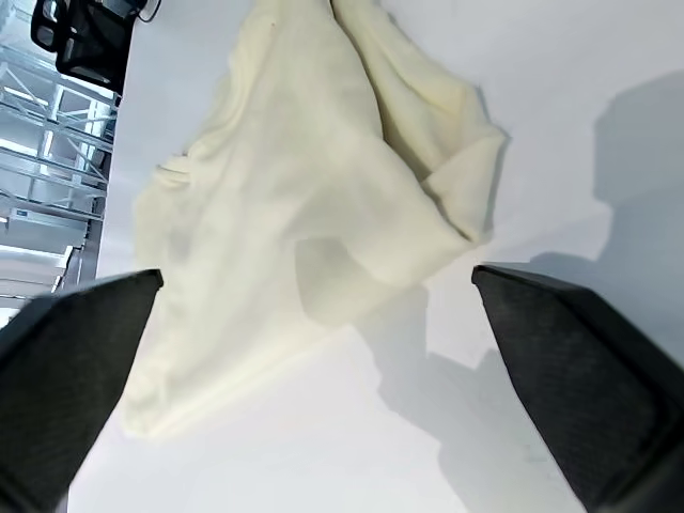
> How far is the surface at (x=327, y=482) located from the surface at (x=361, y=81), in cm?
18 cm
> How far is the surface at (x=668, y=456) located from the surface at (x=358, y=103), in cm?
15 cm
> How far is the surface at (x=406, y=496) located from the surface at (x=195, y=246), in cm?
24 cm
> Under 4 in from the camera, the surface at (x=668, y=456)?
yes
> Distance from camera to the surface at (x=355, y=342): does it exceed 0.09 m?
yes
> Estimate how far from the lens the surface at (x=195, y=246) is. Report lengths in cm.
28 cm
